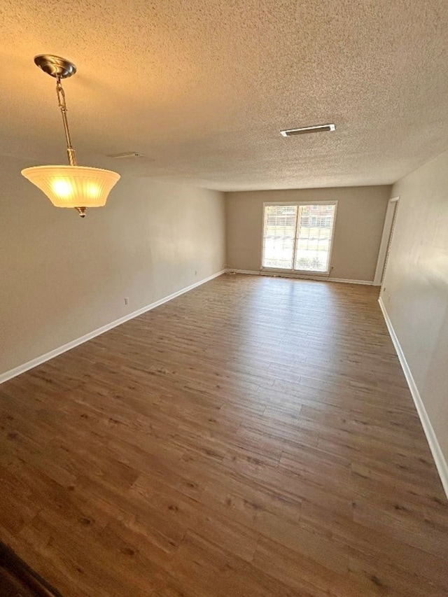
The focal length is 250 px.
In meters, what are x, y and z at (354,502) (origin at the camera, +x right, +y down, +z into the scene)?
(0.82, 1.28, 1.56)

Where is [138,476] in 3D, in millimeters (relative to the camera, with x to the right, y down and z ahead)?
(-591, 1240, 1726)

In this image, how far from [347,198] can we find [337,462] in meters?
5.97

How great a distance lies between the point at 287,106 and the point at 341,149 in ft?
4.42

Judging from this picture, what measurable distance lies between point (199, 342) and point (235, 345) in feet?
1.71

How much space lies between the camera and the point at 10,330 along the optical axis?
108 inches

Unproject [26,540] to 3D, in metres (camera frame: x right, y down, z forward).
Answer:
(-1.09, 1.34, 1.37)

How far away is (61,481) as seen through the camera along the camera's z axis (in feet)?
5.55

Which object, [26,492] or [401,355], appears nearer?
[26,492]

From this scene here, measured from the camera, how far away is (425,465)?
70.3 inches

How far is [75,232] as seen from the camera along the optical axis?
3.31 meters

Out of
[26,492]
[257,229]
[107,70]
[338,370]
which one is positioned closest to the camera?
[107,70]

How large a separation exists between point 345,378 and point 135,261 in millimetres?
3657

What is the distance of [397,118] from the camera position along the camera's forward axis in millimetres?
1769

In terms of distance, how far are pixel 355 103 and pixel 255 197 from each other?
5592mm

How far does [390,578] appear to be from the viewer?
1.23 m

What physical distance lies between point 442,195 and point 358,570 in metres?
3.11

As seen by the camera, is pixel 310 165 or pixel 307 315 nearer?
pixel 310 165

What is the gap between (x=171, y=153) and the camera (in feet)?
8.89

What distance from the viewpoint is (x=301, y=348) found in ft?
11.0

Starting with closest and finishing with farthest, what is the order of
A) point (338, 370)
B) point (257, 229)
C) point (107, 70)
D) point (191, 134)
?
point (107, 70)
point (191, 134)
point (338, 370)
point (257, 229)

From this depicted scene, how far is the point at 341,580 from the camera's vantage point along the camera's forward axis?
1220 mm

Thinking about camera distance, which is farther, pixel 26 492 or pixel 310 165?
pixel 310 165
